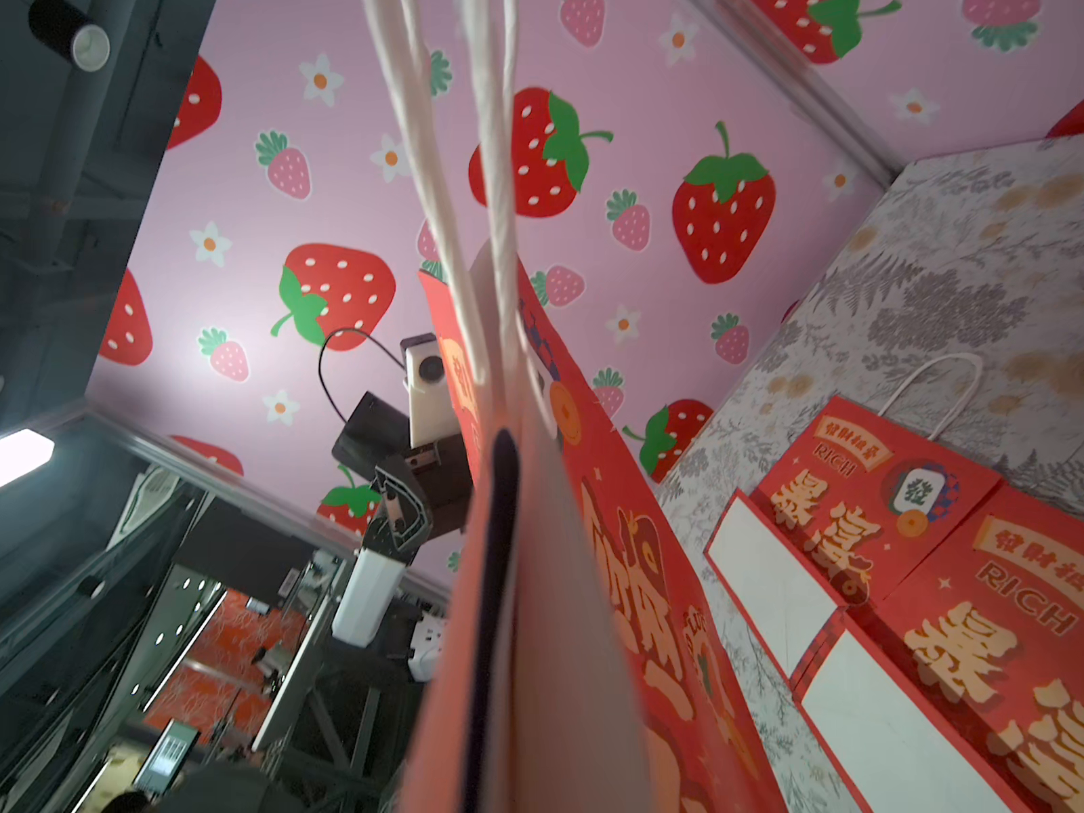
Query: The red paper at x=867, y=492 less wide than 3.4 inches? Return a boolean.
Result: false
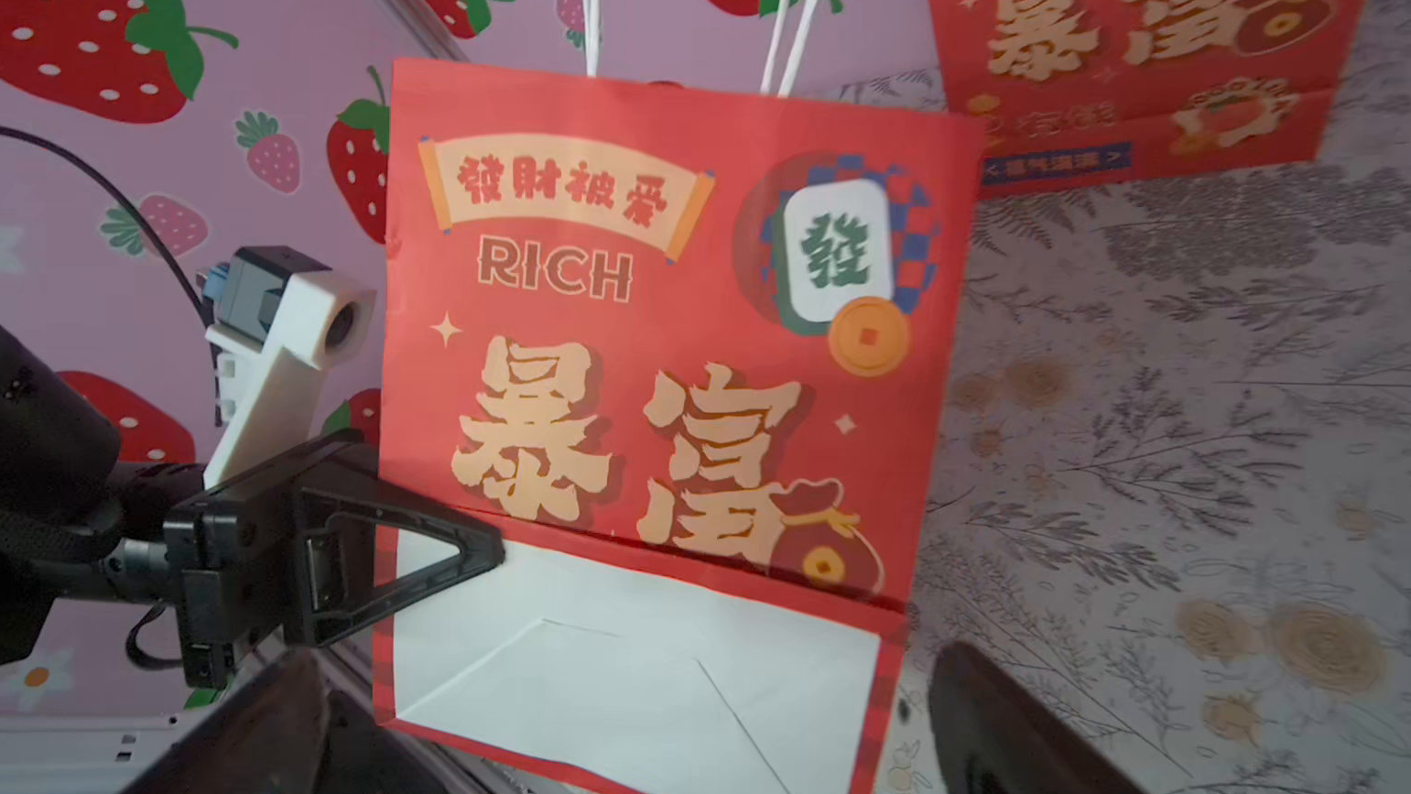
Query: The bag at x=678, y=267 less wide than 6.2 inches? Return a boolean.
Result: false
